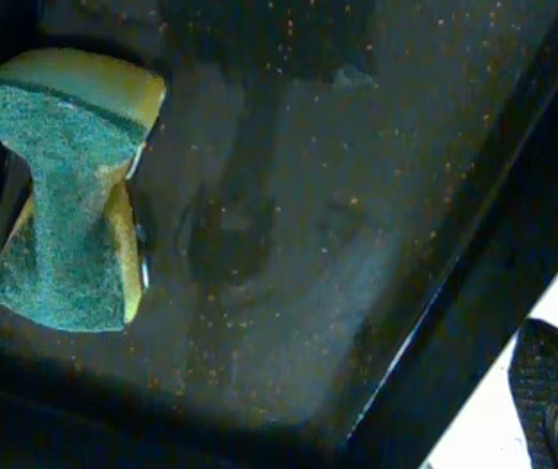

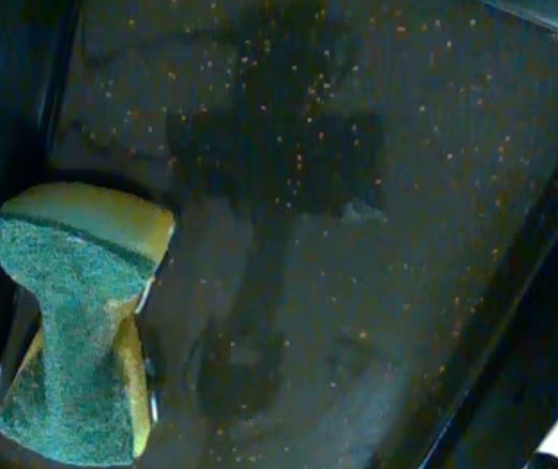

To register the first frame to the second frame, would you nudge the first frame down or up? down
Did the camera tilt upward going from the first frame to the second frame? yes
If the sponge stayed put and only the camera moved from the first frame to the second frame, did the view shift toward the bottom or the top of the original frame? the top
